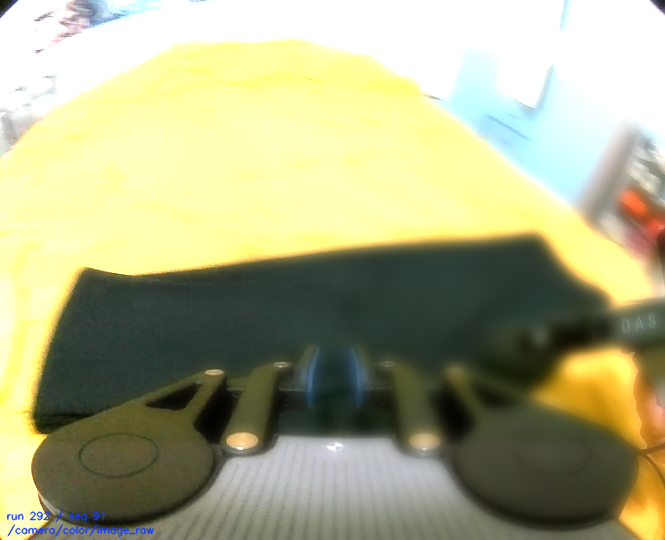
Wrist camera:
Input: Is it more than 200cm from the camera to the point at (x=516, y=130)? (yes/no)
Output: no
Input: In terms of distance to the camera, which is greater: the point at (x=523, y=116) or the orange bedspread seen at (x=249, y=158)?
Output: the point at (x=523, y=116)
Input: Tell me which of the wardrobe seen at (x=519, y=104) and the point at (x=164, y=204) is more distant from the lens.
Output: the wardrobe seen at (x=519, y=104)
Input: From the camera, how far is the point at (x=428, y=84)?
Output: 172.0cm
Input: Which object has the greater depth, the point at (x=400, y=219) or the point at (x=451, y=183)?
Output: the point at (x=451, y=183)
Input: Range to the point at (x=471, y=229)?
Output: 39.0cm
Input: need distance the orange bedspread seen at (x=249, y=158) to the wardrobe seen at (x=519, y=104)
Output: 162.2cm
